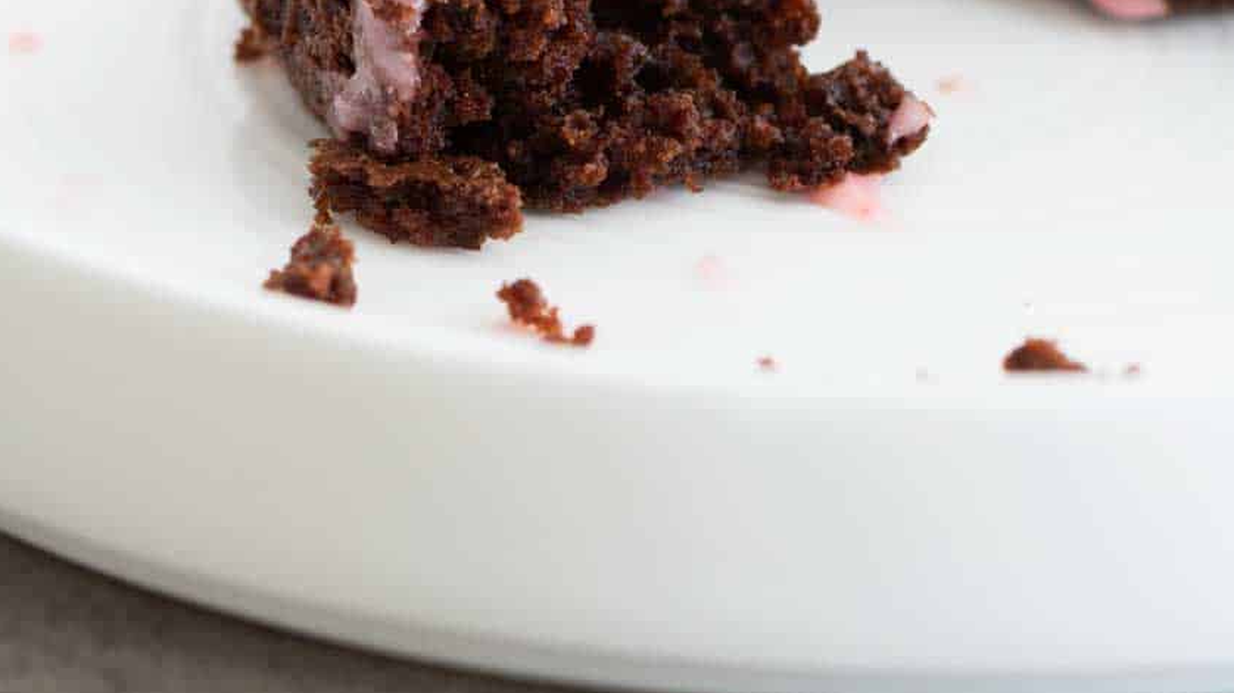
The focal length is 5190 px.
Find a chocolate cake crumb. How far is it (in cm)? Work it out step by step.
Position in the image: (418, 196)
Opposite edges: (312, 177), (519, 214)
Apparent size = √((519 - 312)² + (214 - 177)²) = 210 px
True size ≈ 1.1 cm
Distance = focal length · true size / apparent size = 5190 · 1.1 / 210 = 27.2 cm
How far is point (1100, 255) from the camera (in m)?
0.278
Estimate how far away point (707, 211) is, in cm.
28.1
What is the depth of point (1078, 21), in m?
0.305
